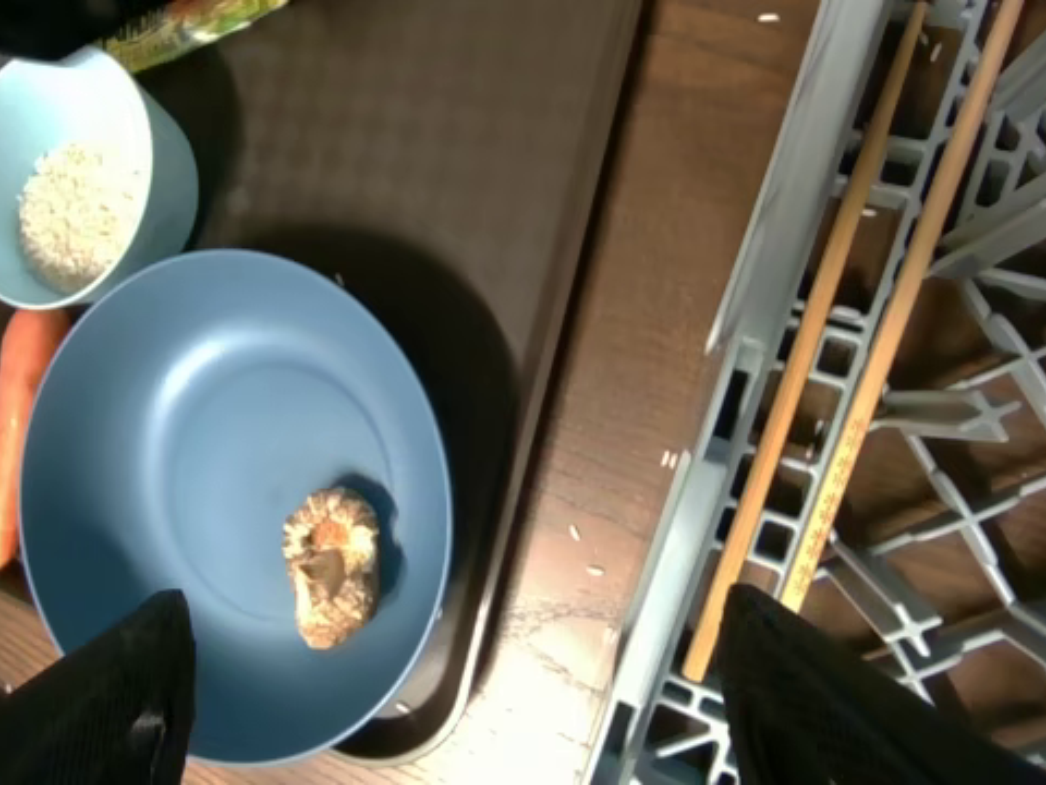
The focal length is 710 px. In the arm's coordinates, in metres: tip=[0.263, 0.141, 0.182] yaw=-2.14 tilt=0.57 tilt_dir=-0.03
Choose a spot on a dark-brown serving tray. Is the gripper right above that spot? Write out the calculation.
Dark-brown serving tray: at (397, 121)
Where the gripper would land: (618, 505)
Offset right in the picture ≈ -0.092 m
Offset up in the picture ≈ 0.164 m
Picture right, in the arm's axes = (cos(yaw), sin(yaw)) = (cos(-2.14), sin(-2.14)) = (-0.539, -0.842)
Picture up, in the arm's axes = (-sin(yaw), cos(yaw)) = (0.842, -0.539)
Move = offset right × picture right + offset up × picture up = -0.092 × (-0.539, -0.842) + 0.164 × (0.842, -0.539) = (0.188, -0.011) m
New position = tip + move = (0.263, 0.141) + (0.188, -0.011) = (0.451, 0.130) m
Distance to move = √(0.188² + (-0.011)²) = 0.188 m
Lined up (within 0.02 m)? 0.188 ≥ 0.02, so no
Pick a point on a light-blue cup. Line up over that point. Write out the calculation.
Light-blue cup: at (49, 105)
Where the gripper would land: (618, 505)
Offset right in the picture ≈ -0.261 m
Offset up in the picture ≈ 0.184 m
Picture right, in the arm's axes = (cos(yaw), sin(yaw)) = (cos(-2.14), sin(-2.14)) = (-0.539, -0.842)
Picture up, in the arm's axes = (-sin(yaw), cos(yaw)) = (0.842, -0.539)
Move = offset right × picture right + offset up × picture up = -0.261 × (-0.539, -0.842) + 0.184 × (0.842, -0.539) = (0.296, 0.121) m
New position = tip + move = (0.263, 0.141) + (0.296, 0.121) = (0.559, 0.262) m
Distance to move = √(0.296² + 0.121²) = 0.320 m
Lined up before the move (within 0.02 m)? 0.320 ≥ 0.02, so no
